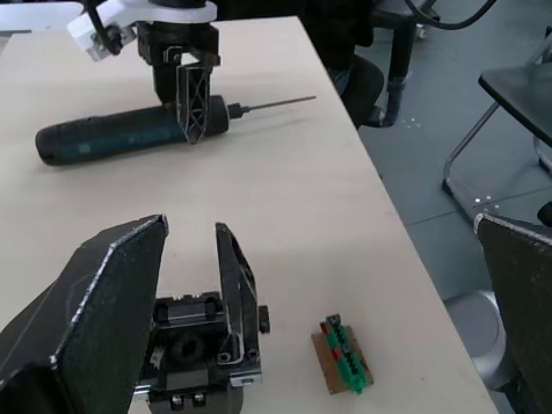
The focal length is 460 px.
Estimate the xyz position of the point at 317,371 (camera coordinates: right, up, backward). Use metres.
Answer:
(0.025, -0.100, -0.276)

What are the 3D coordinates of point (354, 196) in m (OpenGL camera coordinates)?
(0.065, 0.009, -0.380)

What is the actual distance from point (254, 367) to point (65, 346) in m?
0.170

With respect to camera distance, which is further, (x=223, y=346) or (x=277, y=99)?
(x=277, y=99)

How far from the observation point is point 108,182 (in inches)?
15.66

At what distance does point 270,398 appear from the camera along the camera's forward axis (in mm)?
266

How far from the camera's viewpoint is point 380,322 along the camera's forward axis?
0.297 meters

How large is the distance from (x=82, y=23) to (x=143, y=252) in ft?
1.117

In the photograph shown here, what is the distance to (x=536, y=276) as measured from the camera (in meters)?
0.078

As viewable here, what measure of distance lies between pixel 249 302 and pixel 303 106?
0.305m

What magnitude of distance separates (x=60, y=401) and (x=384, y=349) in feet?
0.824

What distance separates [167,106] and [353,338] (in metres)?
0.267

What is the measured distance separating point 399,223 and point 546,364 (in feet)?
0.945

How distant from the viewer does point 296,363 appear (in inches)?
11.04

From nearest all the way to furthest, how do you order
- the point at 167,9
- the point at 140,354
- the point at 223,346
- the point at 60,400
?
the point at 60,400
the point at 140,354
the point at 223,346
the point at 167,9

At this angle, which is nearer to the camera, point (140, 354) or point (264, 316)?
point (140, 354)

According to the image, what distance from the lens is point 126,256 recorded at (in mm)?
80

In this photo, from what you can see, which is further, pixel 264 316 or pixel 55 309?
pixel 264 316

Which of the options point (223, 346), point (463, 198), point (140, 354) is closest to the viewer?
point (140, 354)

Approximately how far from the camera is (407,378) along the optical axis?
0.270 metres

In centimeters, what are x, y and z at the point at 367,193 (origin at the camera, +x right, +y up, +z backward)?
(7.6, 1.2, -38.2)

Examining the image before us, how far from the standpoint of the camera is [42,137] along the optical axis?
405 millimetres

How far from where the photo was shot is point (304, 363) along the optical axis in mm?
280
